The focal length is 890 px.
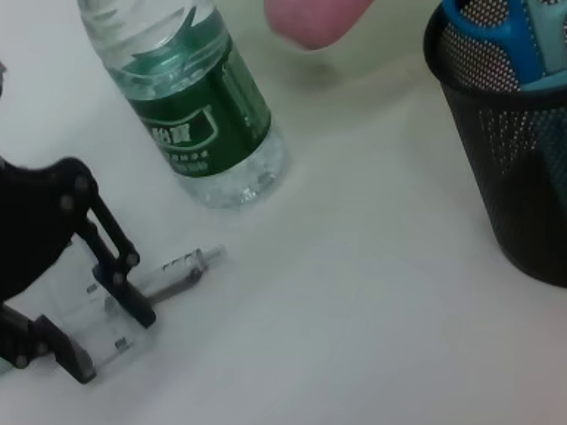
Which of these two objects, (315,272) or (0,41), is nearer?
(315,272)

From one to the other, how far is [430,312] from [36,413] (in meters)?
0.187

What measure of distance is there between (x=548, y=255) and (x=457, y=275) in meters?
0.045

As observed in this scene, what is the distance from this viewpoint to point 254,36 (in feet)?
1.595

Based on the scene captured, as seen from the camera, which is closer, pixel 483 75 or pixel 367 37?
pixel 483 75

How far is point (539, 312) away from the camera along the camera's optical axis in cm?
35.3

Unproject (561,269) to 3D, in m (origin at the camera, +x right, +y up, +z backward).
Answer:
(0.104, -0.021, -0.347)

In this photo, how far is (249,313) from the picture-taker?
0.407 m

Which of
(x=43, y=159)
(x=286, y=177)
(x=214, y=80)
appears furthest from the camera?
(x=43, y=159)

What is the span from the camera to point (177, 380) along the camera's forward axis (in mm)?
397

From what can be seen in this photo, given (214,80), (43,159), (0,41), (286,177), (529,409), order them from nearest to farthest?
(529,409)
(214,80)
(286,177)
(43,159)
(0,41)

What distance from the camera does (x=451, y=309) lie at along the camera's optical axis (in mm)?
368

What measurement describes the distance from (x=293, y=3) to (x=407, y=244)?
0.522 feet

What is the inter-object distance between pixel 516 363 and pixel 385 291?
2.59 inches

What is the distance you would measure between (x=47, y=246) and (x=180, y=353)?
93 millimetres

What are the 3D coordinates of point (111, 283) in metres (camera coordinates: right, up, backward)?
(-0.077, -0.032, -0.397)

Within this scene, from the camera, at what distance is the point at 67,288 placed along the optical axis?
464 millimetres

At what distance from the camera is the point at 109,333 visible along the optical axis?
0.427m

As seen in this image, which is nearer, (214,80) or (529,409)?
(529,409)

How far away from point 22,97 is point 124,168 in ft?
0.494

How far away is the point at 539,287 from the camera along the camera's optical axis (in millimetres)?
360

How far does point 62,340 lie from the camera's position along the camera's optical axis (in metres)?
0.398

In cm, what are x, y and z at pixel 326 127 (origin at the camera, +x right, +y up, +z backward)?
(2.3, 4.6, -47.6)
